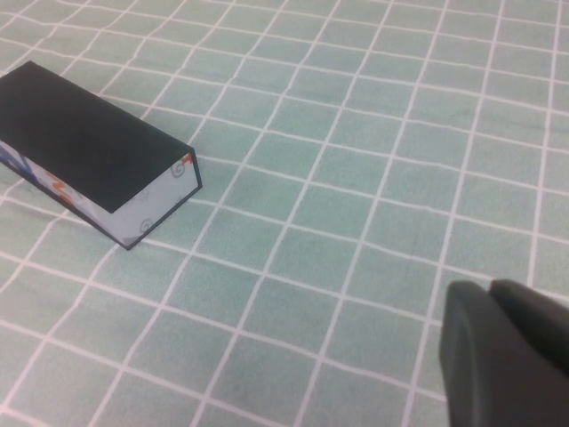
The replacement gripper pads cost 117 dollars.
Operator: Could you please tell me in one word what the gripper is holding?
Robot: Nothing
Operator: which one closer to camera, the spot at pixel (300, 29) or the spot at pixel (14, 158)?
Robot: The spot at pixel (14, 158)
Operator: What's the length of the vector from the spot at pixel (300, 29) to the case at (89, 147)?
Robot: Around 0.240 m
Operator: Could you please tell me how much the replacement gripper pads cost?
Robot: 117 dollars
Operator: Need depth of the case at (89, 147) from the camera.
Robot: Around 0.348 m
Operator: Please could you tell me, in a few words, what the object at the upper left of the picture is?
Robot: A box with a black top
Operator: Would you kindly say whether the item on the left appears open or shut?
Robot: It appears shut
